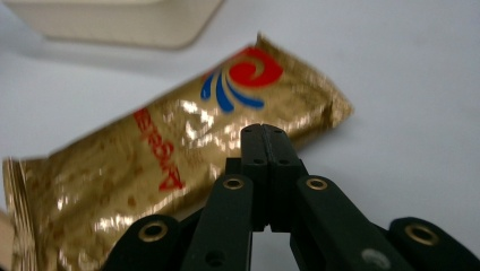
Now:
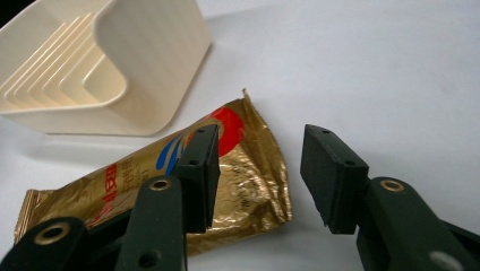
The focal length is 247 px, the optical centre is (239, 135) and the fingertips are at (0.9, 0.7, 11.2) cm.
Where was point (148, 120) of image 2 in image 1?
[179, 28]
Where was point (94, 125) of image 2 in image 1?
[120, 29]
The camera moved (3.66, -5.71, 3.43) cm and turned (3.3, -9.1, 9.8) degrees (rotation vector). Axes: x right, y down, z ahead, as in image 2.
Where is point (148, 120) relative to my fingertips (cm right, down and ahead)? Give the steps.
Same point in image 1: (179, 28)
Lens distortion: small
With the camera's turn undone = (179, 28) rotated by (-3.3, 9.1, -9.8) degrees = (205, 55)
Parallax in y = 55 - 120 = -65 px
Pixels from centre = 55 - 135 = -80 px
Depth = (focal length * move down - pixels from centre * move ahead) / parallax = (247 * (-5.71) - (-80) * 3.43) / (-65) = (-1410.37 - (-274.4)) / (-65) = -1135.97 / (-65) = 17.5 cm
Right of the camera = (x - centre x) * depth / focal length = (148 - 239) * 17.5 / 247 = -6.4 cm
Down from the camera = (y - centre y) * depth / focal length = (120 - 135) * 17.5 / 247 = -1.1 cm
From the fingertips = (right, down, depth) - fingertips = (-6.4, -1.1, 17.5) - (0.9, 0.7, 11.2) = (-7.3, -1.8, 6.3) cm
Between the fingers? no
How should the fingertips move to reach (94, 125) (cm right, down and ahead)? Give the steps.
Same point in image 1: (120, 29)
Lens distortion: small
With the camera's turn undone = (120, 29) rotated by (-3.3, 9.1, -9.8) degrees = (153, 68)
Parallax in x = 153 - 94 = 59 px
Pixels from centre = 153 - 239 = -86 px
Depth = (focal length * move right - pixels from centre * move ahead) / parallax = (247 * 3.66 - (-86) * 3.43) / 59 = (904.02 - (-294.98)) / 59 = 1199 / 59 = 20.3 cm
Right of the camera = (x - centre x) * depth / focal length = (94 - 239) * 20.3 / 247 = -11.9 cm
Down from the camera = (y - centre y) * depth / focal length = (125 - 135) * 20.3 / 247 = -0.8 cm
From the fingertips = (right, down, depth) - fingertips = (-11.9, -0.8, 20.3) - (0.9, 0.7, 11.2) = (-12.8, -1.5, 9.1) cm
Between the fingers? no
